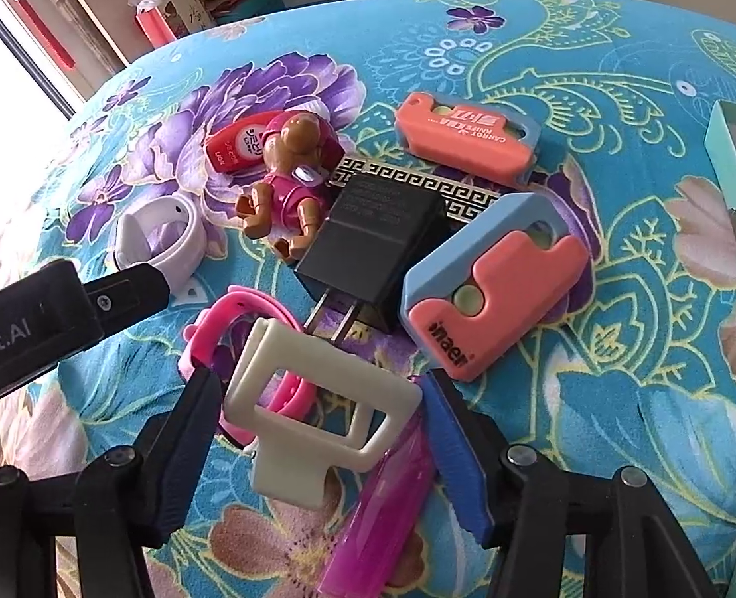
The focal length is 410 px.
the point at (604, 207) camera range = 6.1 in
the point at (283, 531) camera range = 4.8 in
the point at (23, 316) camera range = 2.5 in
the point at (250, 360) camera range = 4.2 in
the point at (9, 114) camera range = 39.5 in
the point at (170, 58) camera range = 14.2 in
